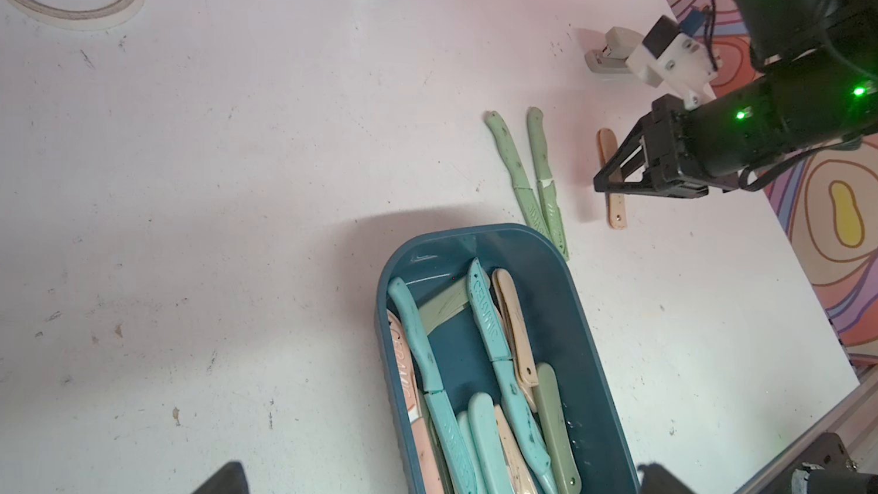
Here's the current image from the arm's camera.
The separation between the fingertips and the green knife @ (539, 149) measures 0.390 meters.
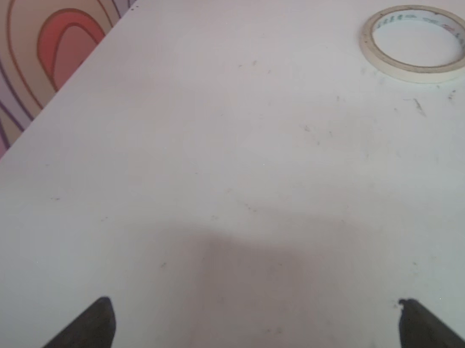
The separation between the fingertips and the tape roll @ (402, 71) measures 0.210 meters.
